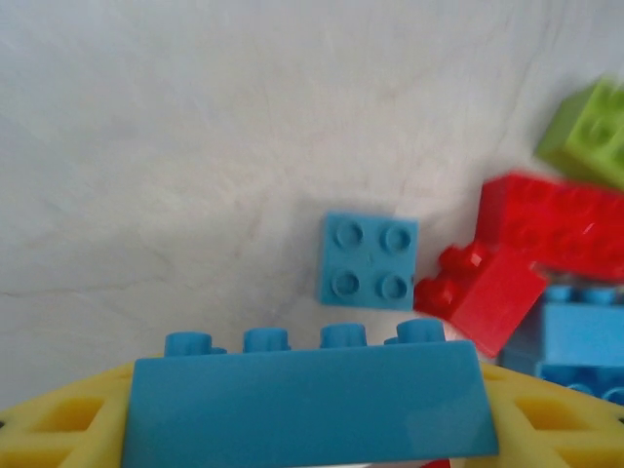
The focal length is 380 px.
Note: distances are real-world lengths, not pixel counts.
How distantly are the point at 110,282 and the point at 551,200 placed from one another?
162 mm

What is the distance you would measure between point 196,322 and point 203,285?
1.4 centimetres

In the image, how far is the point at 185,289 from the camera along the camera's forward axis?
0.141m

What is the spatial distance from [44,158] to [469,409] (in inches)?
6.20

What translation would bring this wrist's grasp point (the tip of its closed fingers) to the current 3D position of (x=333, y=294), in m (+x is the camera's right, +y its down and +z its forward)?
(0.008, -0.015, 0.034)

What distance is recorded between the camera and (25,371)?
134 mm

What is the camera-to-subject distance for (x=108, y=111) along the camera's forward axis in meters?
0.144

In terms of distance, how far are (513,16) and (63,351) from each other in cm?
22.2

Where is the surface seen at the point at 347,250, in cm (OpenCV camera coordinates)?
(1.4, 0.5, 12.7)

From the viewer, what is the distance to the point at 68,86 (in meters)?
0.143

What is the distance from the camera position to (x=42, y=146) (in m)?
0.141

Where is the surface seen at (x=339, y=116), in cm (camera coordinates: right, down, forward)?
(1.3, -4.7, 15.1)

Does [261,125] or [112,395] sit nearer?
[112,395]

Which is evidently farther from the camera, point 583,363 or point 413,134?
point 413,134

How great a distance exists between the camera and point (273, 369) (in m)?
0.070

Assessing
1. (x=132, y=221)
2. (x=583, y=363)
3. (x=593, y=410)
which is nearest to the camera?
(x=593, y=410)

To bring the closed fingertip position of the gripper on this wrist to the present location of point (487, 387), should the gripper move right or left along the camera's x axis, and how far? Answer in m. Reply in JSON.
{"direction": "right", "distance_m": 0.034}

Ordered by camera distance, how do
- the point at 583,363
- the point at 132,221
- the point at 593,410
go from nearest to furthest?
the point at 593,410
the point at 583,363
the point at 132,221

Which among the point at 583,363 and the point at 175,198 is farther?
the point at 175,198

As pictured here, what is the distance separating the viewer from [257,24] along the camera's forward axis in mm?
151

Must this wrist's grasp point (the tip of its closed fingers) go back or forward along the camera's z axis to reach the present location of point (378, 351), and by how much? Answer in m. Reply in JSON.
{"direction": "back", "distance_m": 0.022}

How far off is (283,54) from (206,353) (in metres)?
0.121

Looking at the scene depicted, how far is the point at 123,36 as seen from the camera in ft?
0.481

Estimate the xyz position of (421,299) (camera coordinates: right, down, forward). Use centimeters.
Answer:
(4.1, 2.3, 13.4)

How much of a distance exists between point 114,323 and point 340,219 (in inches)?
3.54

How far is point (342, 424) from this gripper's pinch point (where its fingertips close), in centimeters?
2.7

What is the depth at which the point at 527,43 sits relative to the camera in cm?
16.0
